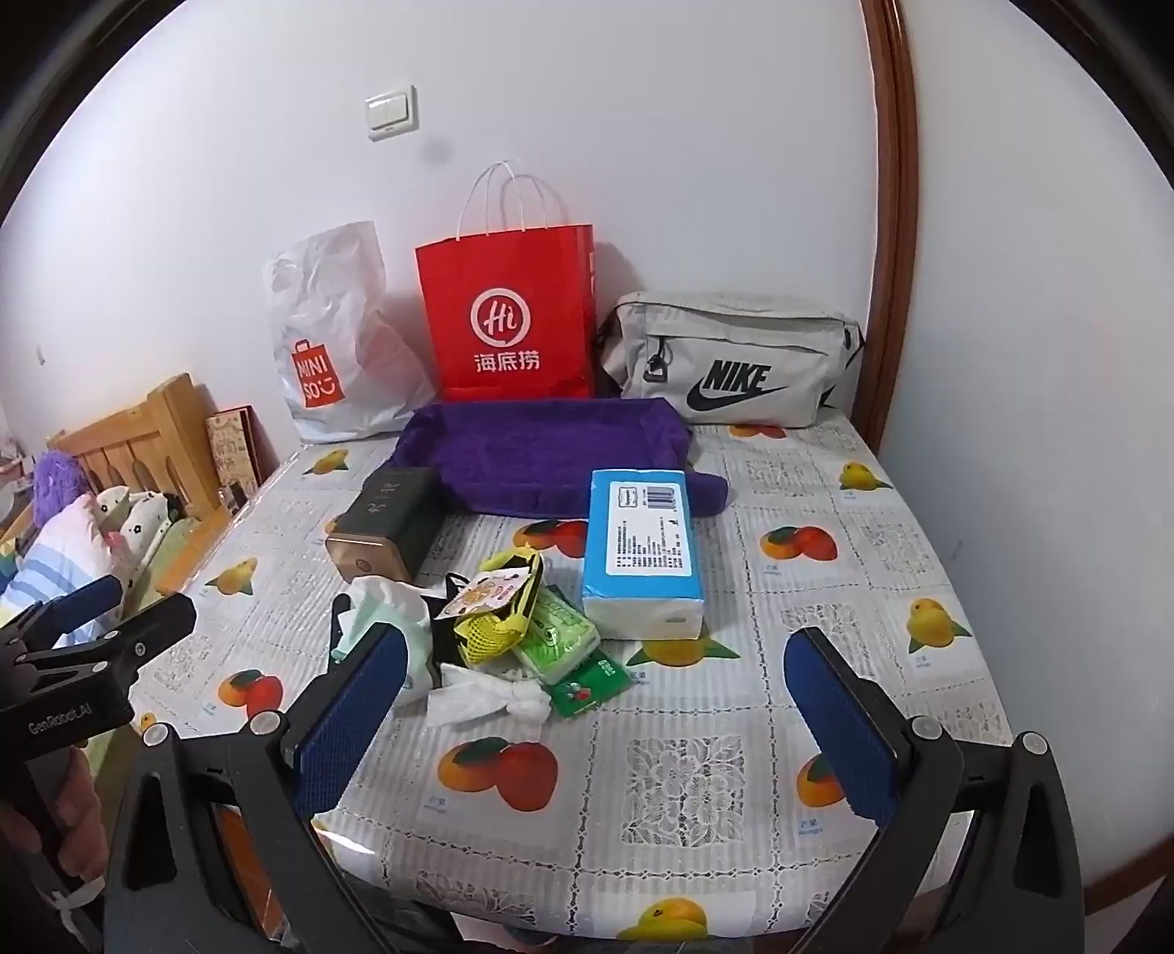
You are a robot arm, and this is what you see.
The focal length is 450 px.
1. The white pouch seen at [352, 379] would end up on which side, right or left, if the picture were turned through 360°?
left
2. Trimming the picture strip by strip from its top, does the blue tissue pack seen at [642, 571] survive longer than the white pouch seen at [352, 379]?
yes
3. A scan reads the image's pixels row by row starting from the bottom. Which does it reach first, the blue tissue pack seen at [642, 571] or the white pouch seen at [352, 379]?
the blue tissue pack
4. After rotating this photo by 360 degrees, is the white pouch seen at [352, 379] to the left or right of the blue tissue pack seen at [642, 571]?
left
5. Would the blue tissue pack seen at [642, 571] take up more of the picture if it were relocated to the white pouch seen at [352, 379]'s position?
no
6. Could the robot's hand more easily wrap fully around the blue tissue pack seen at [642, 571] than around the white pouch seen at [352, 379]?
yes
